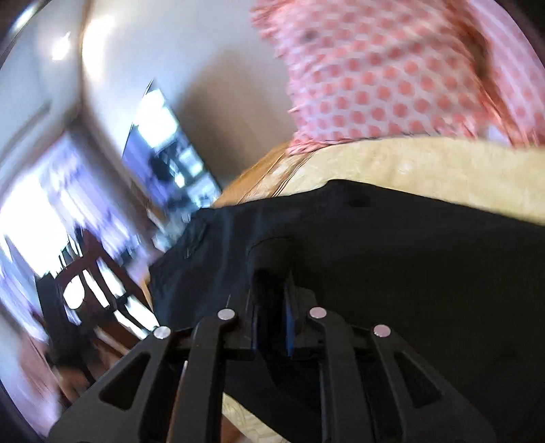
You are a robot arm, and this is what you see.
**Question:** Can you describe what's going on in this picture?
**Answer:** A dark garment is spread over the edge of a bed, with dark gripper fingers in front of it. The bed has a pale yellow cover and patterned pillows at the back. The left side of the view is blurry and bright, with what looks like part of the room.

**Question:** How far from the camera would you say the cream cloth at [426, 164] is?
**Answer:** Approx. 0.219 meters

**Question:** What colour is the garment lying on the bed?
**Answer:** Black or very dark navy

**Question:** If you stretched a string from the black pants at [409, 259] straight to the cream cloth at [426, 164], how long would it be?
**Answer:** Approx. 0.173 meters

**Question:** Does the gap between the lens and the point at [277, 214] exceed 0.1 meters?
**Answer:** Yes

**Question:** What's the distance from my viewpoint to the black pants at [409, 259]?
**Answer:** Approx. 0.131 meters

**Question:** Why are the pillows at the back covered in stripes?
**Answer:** They aren't striped; the pillows have a pattern of dots.

